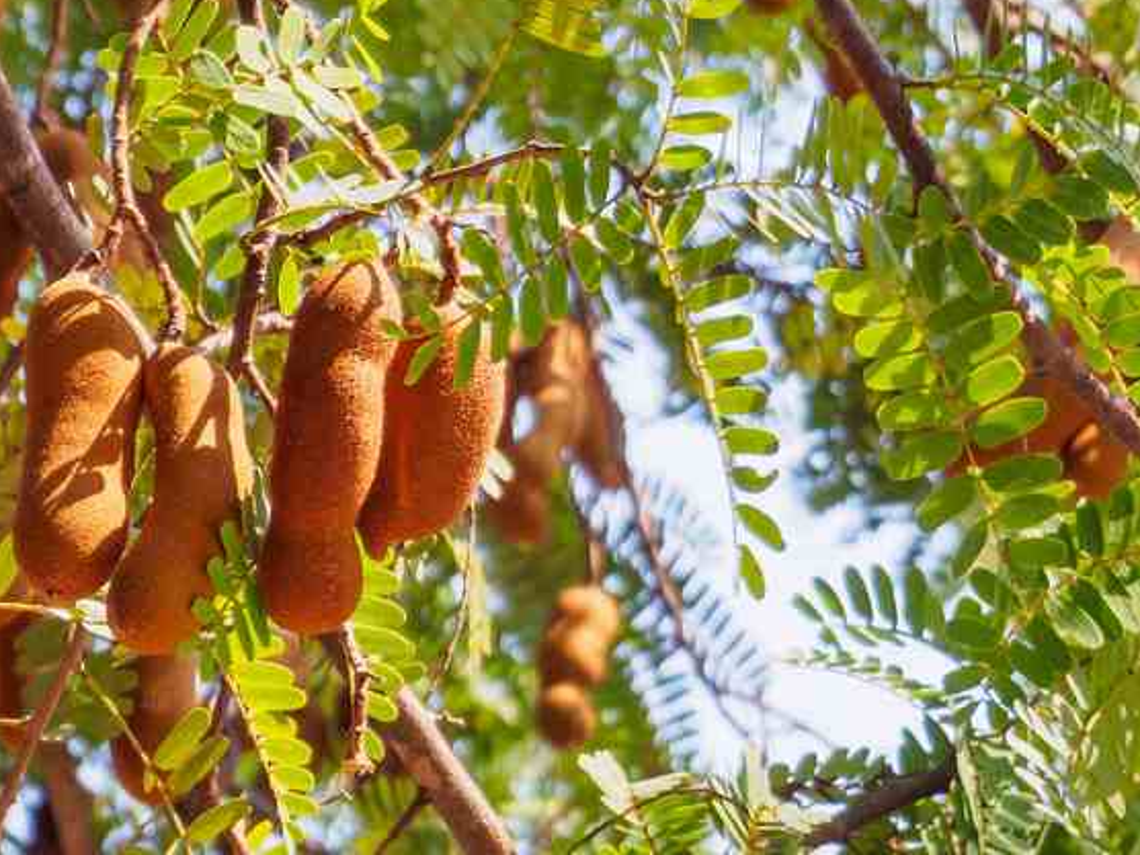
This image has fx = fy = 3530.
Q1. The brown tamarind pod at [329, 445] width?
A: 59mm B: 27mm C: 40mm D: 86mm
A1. B

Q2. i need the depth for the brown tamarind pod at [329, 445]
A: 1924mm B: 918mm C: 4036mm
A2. B

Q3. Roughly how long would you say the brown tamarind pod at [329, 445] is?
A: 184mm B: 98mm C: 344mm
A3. B

